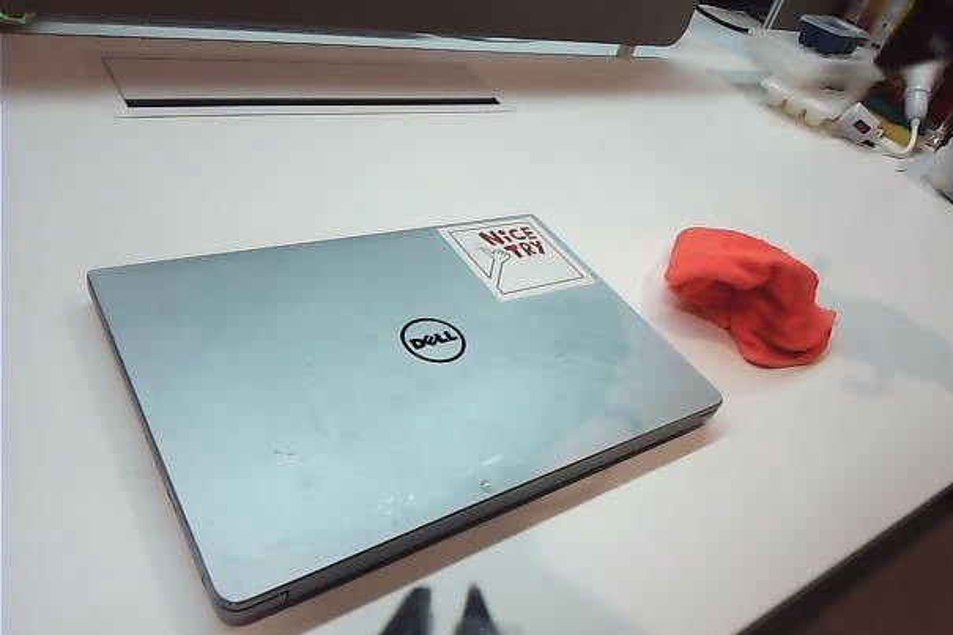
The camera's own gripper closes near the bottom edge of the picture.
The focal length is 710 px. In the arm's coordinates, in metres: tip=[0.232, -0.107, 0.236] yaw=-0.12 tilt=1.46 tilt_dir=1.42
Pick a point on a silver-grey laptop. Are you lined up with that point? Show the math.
Silver-grey laptop: pixel (396, 424)
Spot straight below the gripper: below the picture
Offset right in the picture ~ -0.017 m
Offset up in the picture ~ 0.226 m
Picture right, in the arm's axes = (cos(yaw), sin(yaw)) = (cos(-0.12), sin(-0.12)) = (0.993, -0.120)
Picture up, in the arm's axes = (-sin(yaw), cos(yaw)) = (0.120, 0.993)
Move = offset right * picture right + offset up * picture up = -0.017 * (0.993, -0.120) + 0.226 * (0.120, 0.993) = (0.010, 0.226) m
Target = tip + move = (0.232, -0.107) + (0.010, 0.226) = (0.242, 0.119) m
Length of the move = sqrt(0.010**2 + 0.226**2) = 0.226 m
Lined up (within 0.02 m)? 0.226 >= 0.02, so no
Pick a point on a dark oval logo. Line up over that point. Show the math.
Dark oval logo: pixel (433, 339)
Spot straight below the gripper: below the picture
Offset right in the picture ~ -0.006 m
Offset up in the picture ~ 0.300 m
Picture right, in the arm's axes = (cos(yaw), sin(yaw)) = (cos(-0.12), sin(-0.12)) = (0.993, -0.120)
Picture up, in the arm's axes = (-sin(yaw), cos(yaw)) = (0.120, 0.993)
Move = offset right * picture right + offset up * picture up = -0.006 * (0.993, -0.120) + 0.300 * (0.120, 0.993) = (0.030, 0.299) m
Target = tip + move = (0.232, -0.107) + (0.030, 0.299) = (0.262, 0.192) m
Length of the move = sqrt(0.030**2 + 0.299**2) = 0.301 m
Already lined up (within 0.02 m)? 0.301 >= 0.02, so no
